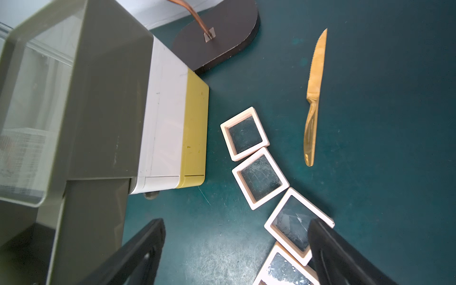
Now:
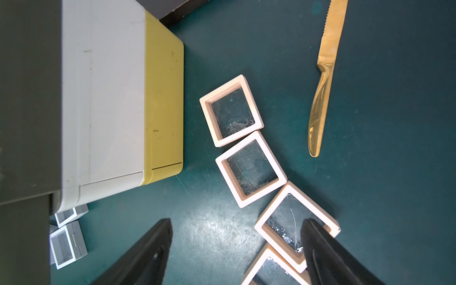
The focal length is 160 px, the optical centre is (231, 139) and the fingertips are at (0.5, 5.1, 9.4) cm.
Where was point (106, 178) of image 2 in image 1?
[159, 175]
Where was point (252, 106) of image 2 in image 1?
[260, 129]
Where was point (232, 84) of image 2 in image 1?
[245, 114]
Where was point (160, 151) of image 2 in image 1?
[190, 162]
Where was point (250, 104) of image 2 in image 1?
[258, 128]
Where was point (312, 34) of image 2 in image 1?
[301, 79]
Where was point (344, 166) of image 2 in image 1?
[334, 173]
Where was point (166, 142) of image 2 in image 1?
[194, 156]
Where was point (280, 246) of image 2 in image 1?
[286, 242]
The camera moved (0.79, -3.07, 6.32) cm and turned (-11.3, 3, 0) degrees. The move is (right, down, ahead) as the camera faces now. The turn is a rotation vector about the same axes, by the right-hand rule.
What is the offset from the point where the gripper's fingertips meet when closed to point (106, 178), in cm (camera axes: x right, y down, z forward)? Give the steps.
Match in image 1: (159, 175)
Lens distortion: small
Without the rotation = (159, 175) rotated by (11.3, -3, 0) degrees = (151, 143)
Parallax in x = 151 - 106 = 45 px
Pixels from centre = 151 - 231 = -80 px
Depth = (focal length * move right - pixels from centre * move ahead) / parallax = (160 * 0.79 - (-80) * 6.32) / 45 = (126.4 - (-505.6)) / 45 = 632 / 45 = 14.0 cm
Right of the camera ~ -11.0 cm
Down from the camera ~ 3.1 cm
Offset = (right, down, depth) - fingertips = (-11.0, 3.1, 14.0) - (0.5, 5.1, 9.4) = (-11.5, -2.0, 4.6) cm
Would the fingertips close on that exact spot? no
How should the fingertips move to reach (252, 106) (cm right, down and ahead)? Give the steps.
Match in image 1: (260, 129)
Lens distortion: small
Without the rotation = (260, 129) rotated by (11.3, -3, 0) degrees = (252, 97)
Parallax in y = 97 - 106 = -9 px, too small to triangulate
Estimated depth ~ 20.8 cm
Right of the camera ~ 2.8 cm
Down from the camera ~ -4.0 cm
Offset = (right, down, depth) - fingertips = (2.8, -4.0, 20.8) - (0.5, 5.1, 9.4) = (2.3, -9.1, 11.4) cm
Would the fingertips close on that exact spot? no
